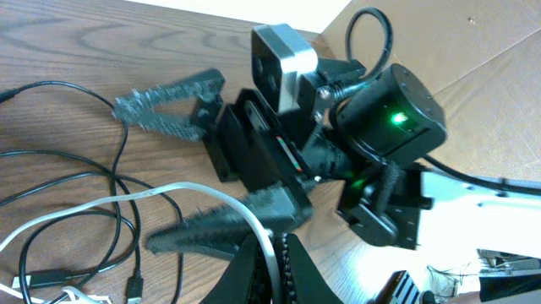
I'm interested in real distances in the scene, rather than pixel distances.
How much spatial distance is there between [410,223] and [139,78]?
440 mm

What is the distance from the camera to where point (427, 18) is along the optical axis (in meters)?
0.786

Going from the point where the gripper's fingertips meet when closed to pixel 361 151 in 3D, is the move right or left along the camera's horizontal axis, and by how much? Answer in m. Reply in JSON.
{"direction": "right", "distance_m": 0.074}

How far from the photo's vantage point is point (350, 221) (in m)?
0.252

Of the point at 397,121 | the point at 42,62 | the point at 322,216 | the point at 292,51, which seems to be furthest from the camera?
the point at 322,216

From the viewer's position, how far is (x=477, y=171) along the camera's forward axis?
79.2 centimetres

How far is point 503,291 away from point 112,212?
7.347 ft

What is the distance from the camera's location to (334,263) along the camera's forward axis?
52.4 centimetres

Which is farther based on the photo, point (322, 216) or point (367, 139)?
point (322, 216)

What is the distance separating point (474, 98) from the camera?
0.757m

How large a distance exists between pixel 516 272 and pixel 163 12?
2.247 meters

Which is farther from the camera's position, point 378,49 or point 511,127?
point 378,49

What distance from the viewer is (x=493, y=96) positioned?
0.730 metres

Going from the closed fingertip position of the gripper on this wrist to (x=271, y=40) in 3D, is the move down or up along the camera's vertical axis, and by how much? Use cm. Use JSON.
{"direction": "up", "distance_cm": 9.7}

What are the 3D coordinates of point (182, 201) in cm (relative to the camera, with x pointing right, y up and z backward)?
(-13.1, -7.1, -39.8)

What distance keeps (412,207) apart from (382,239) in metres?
0.040

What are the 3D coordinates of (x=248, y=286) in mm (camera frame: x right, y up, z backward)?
(-5, -31, -63)

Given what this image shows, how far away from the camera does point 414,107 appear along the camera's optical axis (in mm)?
189

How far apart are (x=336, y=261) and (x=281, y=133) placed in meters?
0.418

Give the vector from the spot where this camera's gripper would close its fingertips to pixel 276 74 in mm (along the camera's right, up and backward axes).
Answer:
(3, 77, -57)

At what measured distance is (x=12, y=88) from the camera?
33.4cm

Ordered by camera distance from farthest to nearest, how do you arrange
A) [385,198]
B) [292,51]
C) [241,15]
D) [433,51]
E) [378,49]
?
[378,49], [433,51], [241,15], [385,198], [292,51]

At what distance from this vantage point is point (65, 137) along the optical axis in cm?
34.4

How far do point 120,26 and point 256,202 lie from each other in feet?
1.587

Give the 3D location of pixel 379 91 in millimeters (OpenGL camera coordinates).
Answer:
(79, 45, -203)

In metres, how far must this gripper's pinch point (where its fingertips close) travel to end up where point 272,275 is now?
0.017

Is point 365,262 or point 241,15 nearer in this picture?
point 365,262
